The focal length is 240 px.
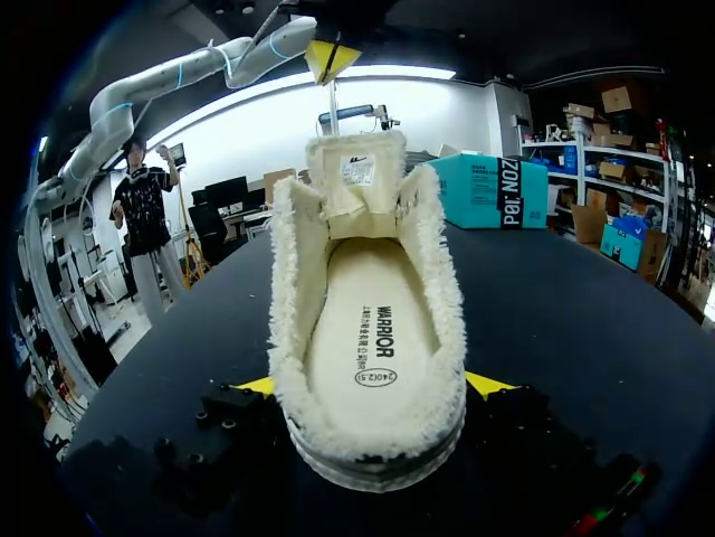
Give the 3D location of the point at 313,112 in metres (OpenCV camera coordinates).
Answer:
(-0.840, -2.447, 2.595)

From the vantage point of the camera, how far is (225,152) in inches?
103.15

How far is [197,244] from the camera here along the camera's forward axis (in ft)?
7.534

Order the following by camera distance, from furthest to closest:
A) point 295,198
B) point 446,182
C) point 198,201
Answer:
point 198,201
point 446,182
point 295,198

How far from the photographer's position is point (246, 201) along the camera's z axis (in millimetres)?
2740

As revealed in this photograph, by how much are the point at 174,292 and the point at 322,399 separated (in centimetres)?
209.7

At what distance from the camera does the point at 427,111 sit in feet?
8.922

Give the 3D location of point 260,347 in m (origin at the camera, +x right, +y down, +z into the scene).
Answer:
(-0.081, 0.045, 0.153)

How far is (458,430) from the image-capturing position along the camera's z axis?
6.8 cm

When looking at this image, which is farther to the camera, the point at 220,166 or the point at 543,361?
the point at 220,166

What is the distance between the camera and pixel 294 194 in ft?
0.360

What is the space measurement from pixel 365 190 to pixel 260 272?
8.24 inches

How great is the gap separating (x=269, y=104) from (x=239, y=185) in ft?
4.402

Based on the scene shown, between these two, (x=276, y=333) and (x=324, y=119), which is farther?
(x=324, y=119)

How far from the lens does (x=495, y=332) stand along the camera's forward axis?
0.146 m

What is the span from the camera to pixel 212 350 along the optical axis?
0.149 meters

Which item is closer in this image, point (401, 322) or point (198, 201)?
point (401, 322)

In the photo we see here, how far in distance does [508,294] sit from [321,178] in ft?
0.617

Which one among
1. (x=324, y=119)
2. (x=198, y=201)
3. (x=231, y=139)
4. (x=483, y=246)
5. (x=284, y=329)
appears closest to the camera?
(x=284, y=329)

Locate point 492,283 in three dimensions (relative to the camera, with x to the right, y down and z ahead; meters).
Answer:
(0.118, -0.002, 0.212)

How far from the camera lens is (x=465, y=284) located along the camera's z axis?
0.708 feet

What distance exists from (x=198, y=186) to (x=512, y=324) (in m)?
4.150

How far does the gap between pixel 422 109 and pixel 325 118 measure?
87.90 inches
